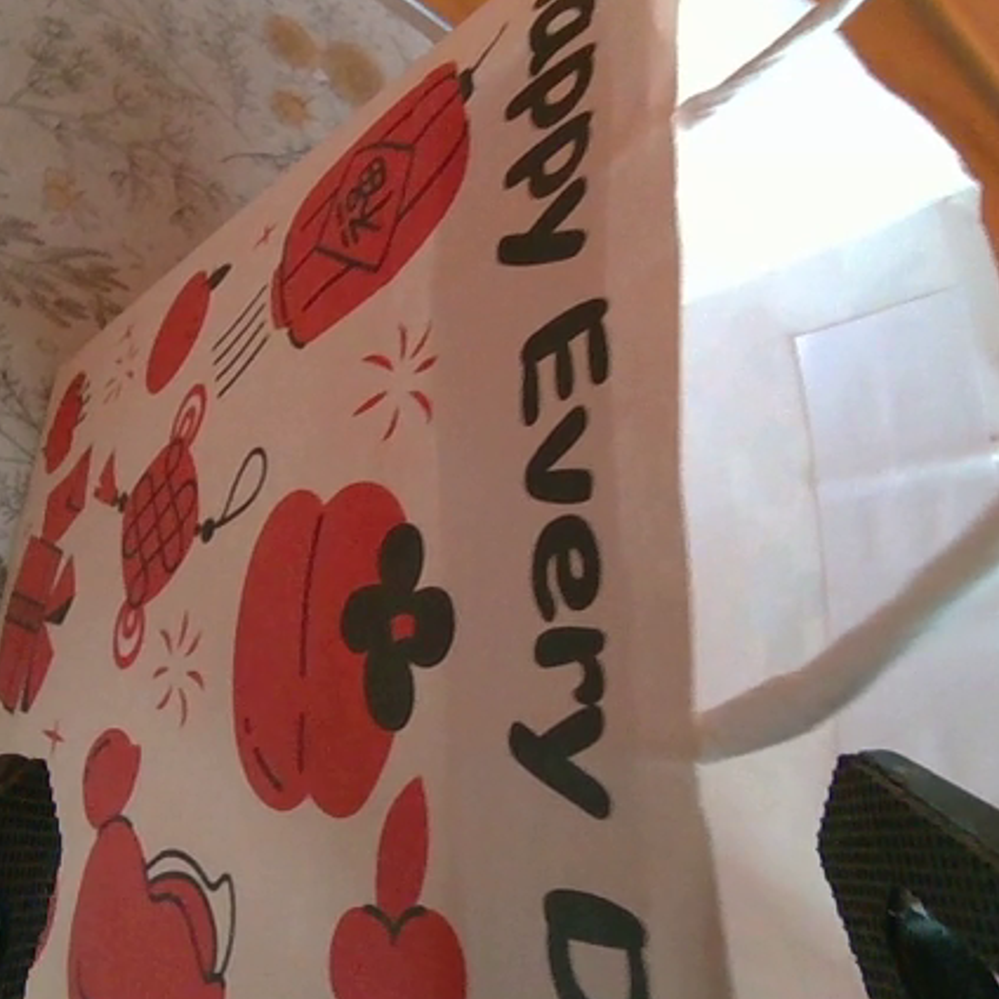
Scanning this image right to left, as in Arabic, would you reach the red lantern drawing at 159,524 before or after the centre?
after
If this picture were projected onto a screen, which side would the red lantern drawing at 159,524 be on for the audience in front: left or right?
left
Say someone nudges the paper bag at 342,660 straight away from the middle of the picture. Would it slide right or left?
left
